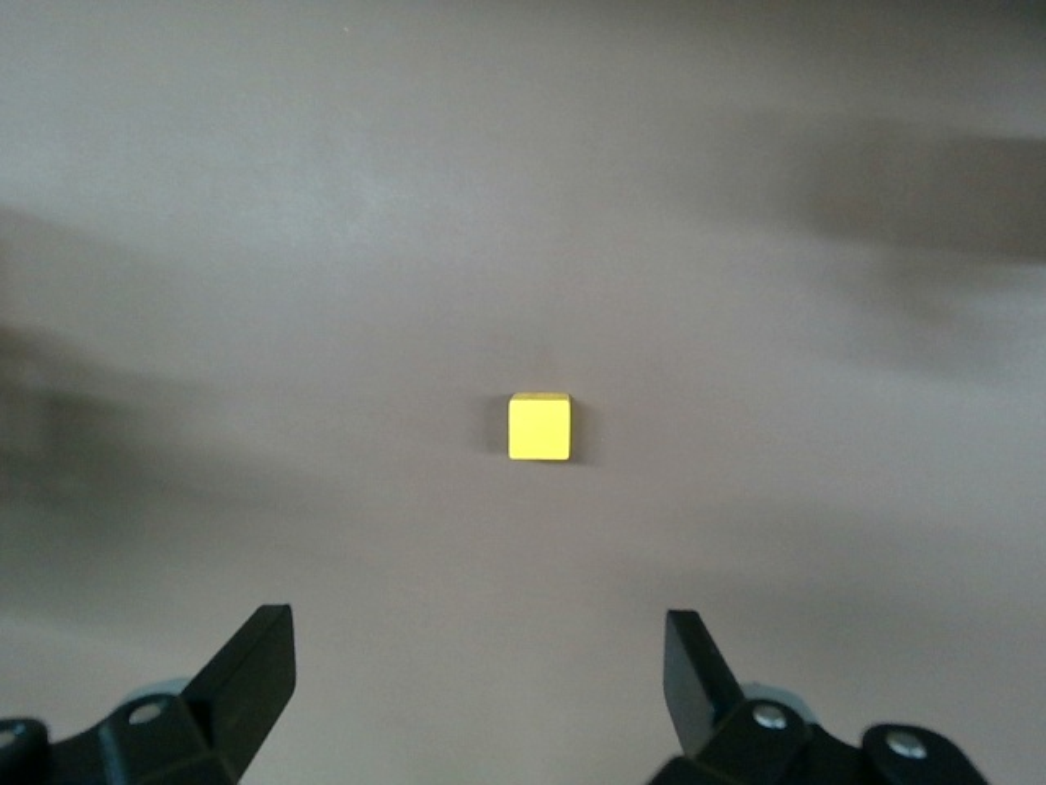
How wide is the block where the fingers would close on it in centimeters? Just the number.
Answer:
5.2
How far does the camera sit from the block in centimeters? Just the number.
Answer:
51.8
